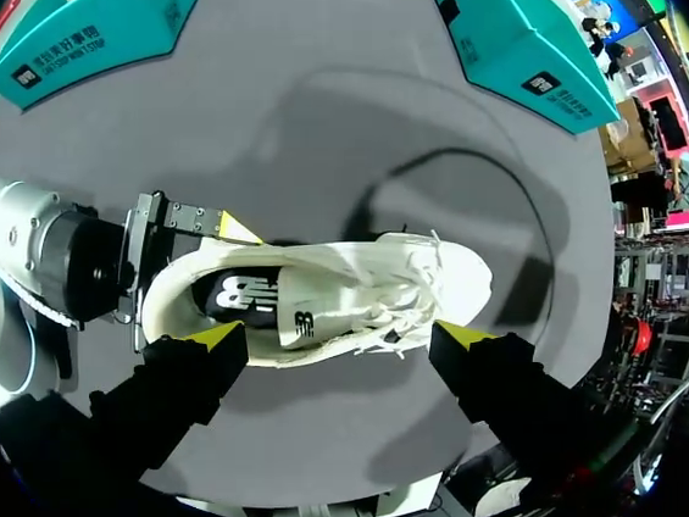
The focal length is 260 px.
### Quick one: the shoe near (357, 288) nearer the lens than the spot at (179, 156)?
yes

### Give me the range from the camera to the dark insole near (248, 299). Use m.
0.187 metres from the camera.

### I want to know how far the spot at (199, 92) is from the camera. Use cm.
The spot at (199, 92) sits about 19.9 centimetres away.

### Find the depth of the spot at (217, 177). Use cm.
I'd estimate 21.2 centimetres.

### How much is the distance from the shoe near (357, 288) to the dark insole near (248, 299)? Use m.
That's roughly 0.086 metres.

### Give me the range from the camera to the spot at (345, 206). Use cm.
Around 24.3 centimetres.

